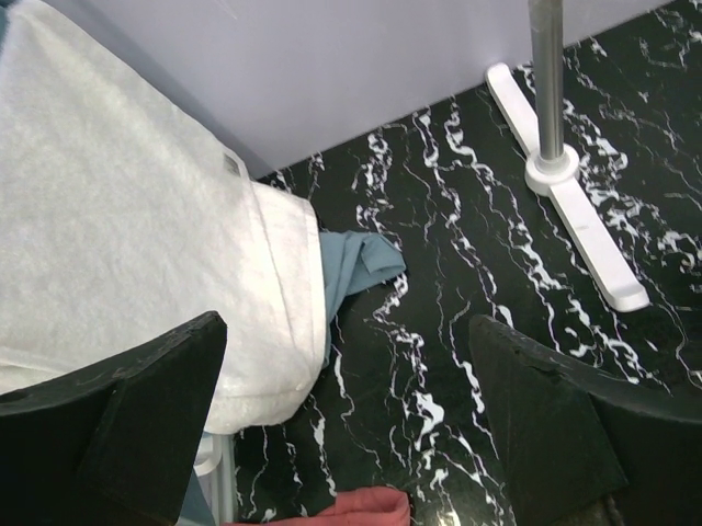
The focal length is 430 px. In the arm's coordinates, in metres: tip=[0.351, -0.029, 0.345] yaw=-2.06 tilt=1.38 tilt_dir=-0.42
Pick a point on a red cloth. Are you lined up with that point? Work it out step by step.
Red cloth: pixel (366, 506)
Going straight down, the gripper lands at: (465, 436)
Offset right in the picture ~ -0.096 m
Offset up in the picture ~ -0.062 m
Picture right, in the arm's axes = (cos(yaw), sin(yaw)) = (cos(-2.06), sin(-2.06)) = (-0.470, -0.883)
Picture up, in the arm's axes = (-sin(yaw), cos(yaw)) = (0.883, -0.470)
Move = offset right * picture right + offset up * picture up = -0.096 * (-0.470, -0.883) + (-0.062) * (0.883, -0.470) = (-0.010, 0.114) m
Goal = tip + move = (0.351, -0.029) + (-0.010, 0.114) = (0.341, 0.085) m
Length of the move = sqrt((-0.010)**2 + 0.114**2) = 0.114 m
Lined up (within 0.02 m)? 0.114 >= 0.02, so no
